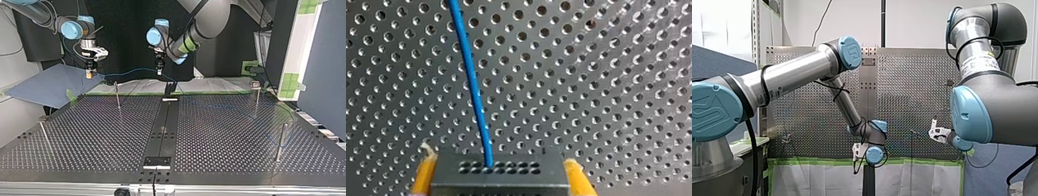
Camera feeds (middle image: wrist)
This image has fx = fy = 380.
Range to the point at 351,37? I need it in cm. roughly 34.5 cm
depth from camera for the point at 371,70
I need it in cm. roughly 36.5 cm
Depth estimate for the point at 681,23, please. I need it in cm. roughly 34.1 cm
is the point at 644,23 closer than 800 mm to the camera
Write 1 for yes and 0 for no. 1
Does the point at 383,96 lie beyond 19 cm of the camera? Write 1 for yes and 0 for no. 1
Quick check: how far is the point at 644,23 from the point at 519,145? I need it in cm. roughly 17.3 cm
